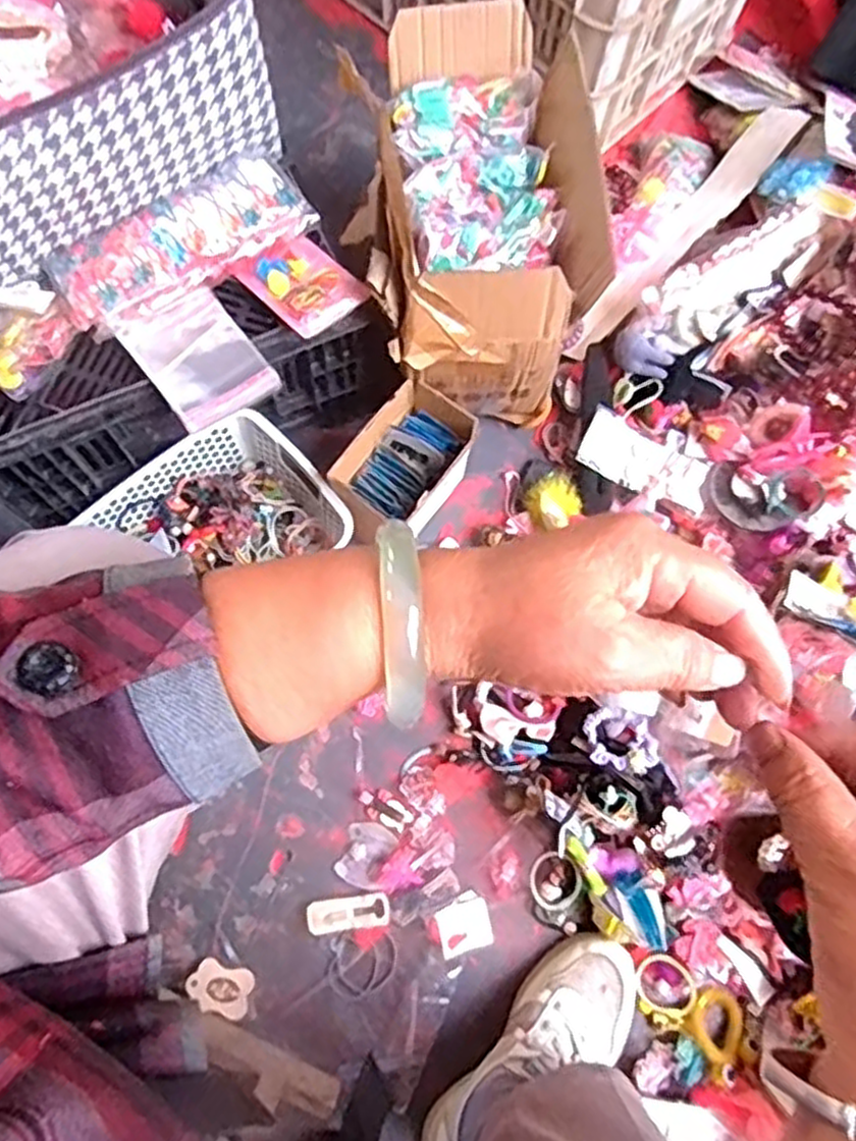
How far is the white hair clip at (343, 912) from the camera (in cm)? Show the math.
Edge pixels: (305, 920), (390, 908)
Physical size ≈ 8.0 cm
Apparent size = √((390 - 305)² + (920 - 908)²) = 86 px
Focal length ≈ 770 px
Distance from the camera = focal length · physical size / apparent size = 770 · 8.0 / 86 = 71.6 cm
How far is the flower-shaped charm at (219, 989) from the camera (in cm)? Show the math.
Edge pixels: (184, 983), (250, 1003)
Physical size ≈ 6.3 cm
Apparent size = √((250 - 184)² + (1003 - 983)²) = 69 px
Distance from the camera = focal length · physical size / apparent size = 770 · 6.3 / 69 = 70.3 cm
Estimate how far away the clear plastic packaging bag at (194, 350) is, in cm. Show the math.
Edge pixels: (154, 300), (239, 410)
Physical size ≈ 12.6 cm
Apparent size = √((239 - 154)² + (410 - 300)²) = 139 px
Distance from the camera = focal length · physical size / apparent size = 770 · 12.6 / 139 = 69.8 cm
